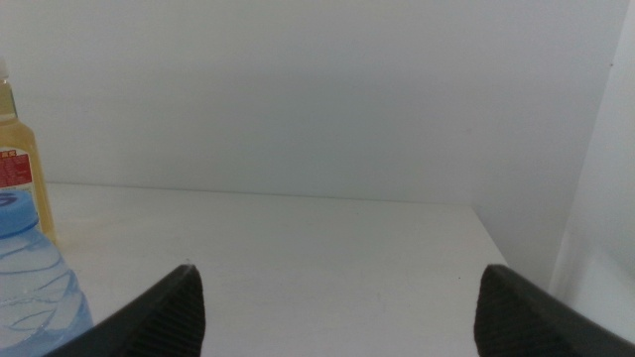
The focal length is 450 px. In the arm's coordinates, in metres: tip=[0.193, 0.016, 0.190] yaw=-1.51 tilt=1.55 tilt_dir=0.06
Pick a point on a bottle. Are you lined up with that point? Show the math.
Bottle: pixel (45, 311)
Where the gripper would land if lowered vertically: below the image
Offset right in the image ≈ -0.142 m
Offset up in the image ≈ 0.092 m
Image right, in the arm's axes = (cos(yaw), sin(yaw)) = (cos(-1.51), sin(-1.51)) = (0.061, -0.998)
Image up, in the arm's axes = (-sin(yaw), cos(yaw)) = (0.998, 0.061)
Move = offset right × image right + offset up × image up = -0.142 × (0.061, -0.998) + 0.092 × (0.998, 0.061) = (0.083, 0.147) m
Target = tip + move = (0.193, 0.016) + (0.083, 0.147) = (0.276, 0.163) m
Distance to move = √(0.083² + 0.147²) = 0.169 m
Lined up (within 0.02 m)? 0.169 ≥ 0.02, so no
